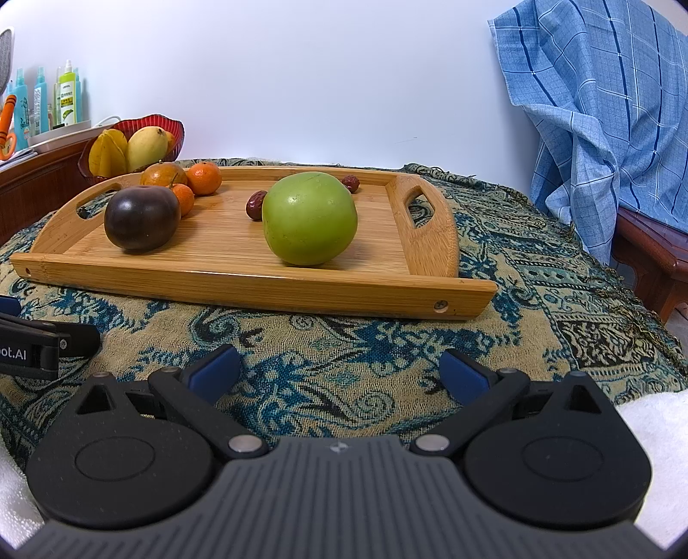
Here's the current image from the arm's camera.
Operator: Which is closest to the camera between the spot at pixel (x=313, y=393) and the spot at pixel (x=108, y=104)?
1: the spot at pixel (x=313, y=393) 2: the spot at pixel (x=108, y=104)
Robot: 1: the spot at pixel (x=313, y=393)
Operator: Which is closest to the camera between the spot at pixel (x=159, y=147) and the spot at pixel (x=129, y=115)?
1: the spot at pixel (x=159, y=147) 2: the spot at pixel (x=129, y=115)
Robot: 1: the spot at pixel (x=159, y=147)
Operator: Which is closest to the camera between the spot at pixel (x=454, y=78) and the spot at pixel (x=610, y=350)?
1: the spot at pixel (x=454, y=78) 2: the spot at pixel (x=610, y=350)
Robot: 2: the spot at pixel (x=610, y=350)
Operator: please estimate depth for the spot at pixel (x=93, y=101)
1: 60.1 cm 2: 102.3 cm 3: 173.9 cm
Robot: 1: 60.1 cm
